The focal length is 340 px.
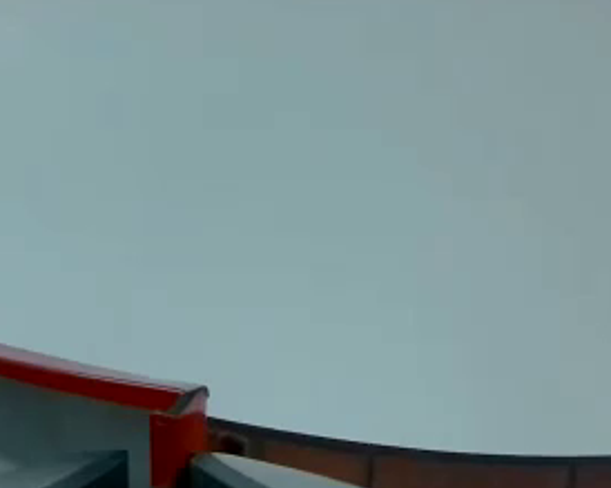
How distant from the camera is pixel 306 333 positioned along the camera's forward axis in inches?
9.79

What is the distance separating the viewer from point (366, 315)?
0.255m

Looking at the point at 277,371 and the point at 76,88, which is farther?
the point at 76,88

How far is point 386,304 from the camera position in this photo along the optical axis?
0.258m

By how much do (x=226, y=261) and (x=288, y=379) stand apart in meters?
0.104

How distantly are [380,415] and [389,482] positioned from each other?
0.497ft

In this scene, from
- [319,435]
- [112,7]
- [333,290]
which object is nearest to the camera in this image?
[319,435]

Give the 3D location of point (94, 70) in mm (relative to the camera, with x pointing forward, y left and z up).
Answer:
(370, 261, 247)

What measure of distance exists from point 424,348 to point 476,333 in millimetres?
41

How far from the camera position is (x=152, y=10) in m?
0.411

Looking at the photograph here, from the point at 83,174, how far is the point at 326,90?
0.266m

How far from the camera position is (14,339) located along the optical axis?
23.6 cm

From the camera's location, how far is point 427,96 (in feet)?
1.077

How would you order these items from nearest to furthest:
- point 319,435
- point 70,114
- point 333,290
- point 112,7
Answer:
1. point 319,435
2. point 333,290
3. point 70,114
4. point 112,7

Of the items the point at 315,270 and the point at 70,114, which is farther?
the point at 70,114

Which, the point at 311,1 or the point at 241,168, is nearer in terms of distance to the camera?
the point at 241,168

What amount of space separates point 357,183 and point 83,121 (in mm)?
318

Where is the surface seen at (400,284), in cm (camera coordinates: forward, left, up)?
(26.3, -7.1, -2.9)

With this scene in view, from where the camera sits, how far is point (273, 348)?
244 millimetres

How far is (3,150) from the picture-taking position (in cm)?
32.8

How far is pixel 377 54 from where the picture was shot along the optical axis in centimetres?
35.0

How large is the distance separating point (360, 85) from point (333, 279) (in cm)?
19.5

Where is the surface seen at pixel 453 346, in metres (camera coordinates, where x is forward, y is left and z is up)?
(0.247, -0.109, -0.070)
